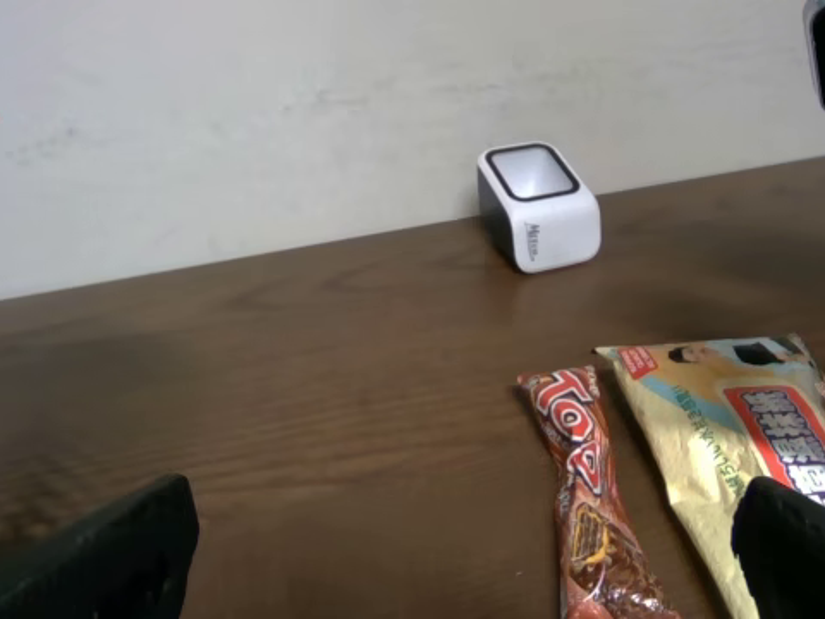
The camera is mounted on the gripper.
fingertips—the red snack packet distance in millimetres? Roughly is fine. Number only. 174
